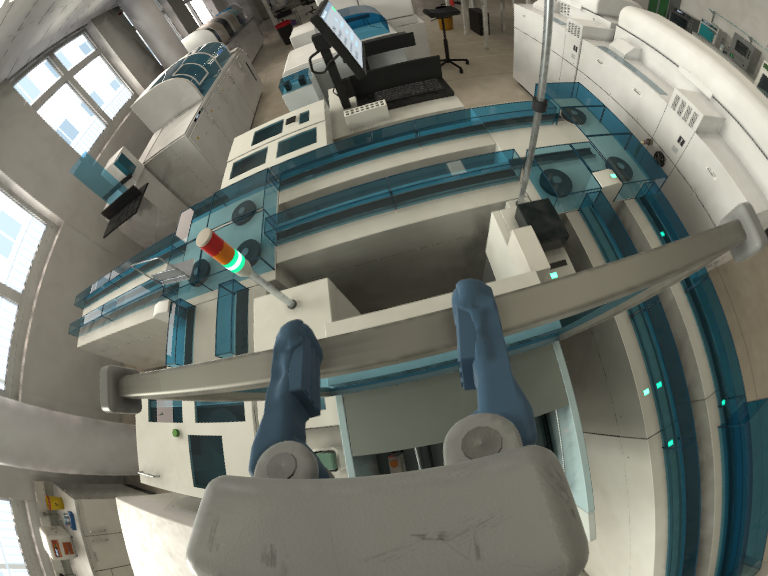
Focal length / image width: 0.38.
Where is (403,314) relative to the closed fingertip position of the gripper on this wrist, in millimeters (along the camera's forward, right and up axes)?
(562, 46, -47)

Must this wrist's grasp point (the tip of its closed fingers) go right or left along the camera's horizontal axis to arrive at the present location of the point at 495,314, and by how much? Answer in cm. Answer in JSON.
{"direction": "right", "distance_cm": 3.9}

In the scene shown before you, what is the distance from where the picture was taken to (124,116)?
259.1cm

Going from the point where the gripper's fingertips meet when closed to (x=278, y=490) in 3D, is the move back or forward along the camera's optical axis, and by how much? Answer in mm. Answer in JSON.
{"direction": "back", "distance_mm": 79}

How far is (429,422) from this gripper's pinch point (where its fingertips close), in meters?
0.551

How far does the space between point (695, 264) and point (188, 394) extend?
33.3cm

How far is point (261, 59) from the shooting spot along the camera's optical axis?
191.58 inches

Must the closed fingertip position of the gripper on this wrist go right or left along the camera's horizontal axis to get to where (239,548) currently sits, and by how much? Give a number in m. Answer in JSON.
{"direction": "left", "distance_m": 0.025}

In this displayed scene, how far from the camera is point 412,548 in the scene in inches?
1.19

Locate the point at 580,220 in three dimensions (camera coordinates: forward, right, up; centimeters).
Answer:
(89.4, 72.2, 24.8)

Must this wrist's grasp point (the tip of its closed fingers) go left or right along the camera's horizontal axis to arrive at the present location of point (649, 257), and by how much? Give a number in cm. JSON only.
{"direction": "right", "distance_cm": 14.4}

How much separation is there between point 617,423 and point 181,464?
1602mm

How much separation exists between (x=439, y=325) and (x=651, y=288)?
301mm

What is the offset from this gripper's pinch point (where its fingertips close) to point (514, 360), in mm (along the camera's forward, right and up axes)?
(475, 291, -147)

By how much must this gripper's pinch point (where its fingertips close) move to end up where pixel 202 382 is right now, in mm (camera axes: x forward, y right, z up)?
(22, -106, -41)

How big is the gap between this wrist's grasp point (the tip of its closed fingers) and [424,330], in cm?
2.0

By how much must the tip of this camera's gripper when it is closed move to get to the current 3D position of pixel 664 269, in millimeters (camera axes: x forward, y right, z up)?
(-14, 154, 25)

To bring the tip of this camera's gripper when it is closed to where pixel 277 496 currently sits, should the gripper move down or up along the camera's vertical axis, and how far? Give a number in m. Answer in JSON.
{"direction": "down", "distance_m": 0.024}

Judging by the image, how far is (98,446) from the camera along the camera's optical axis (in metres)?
1.239

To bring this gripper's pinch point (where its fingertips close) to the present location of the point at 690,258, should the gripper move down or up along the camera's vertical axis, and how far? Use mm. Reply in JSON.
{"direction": "up", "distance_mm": 32}
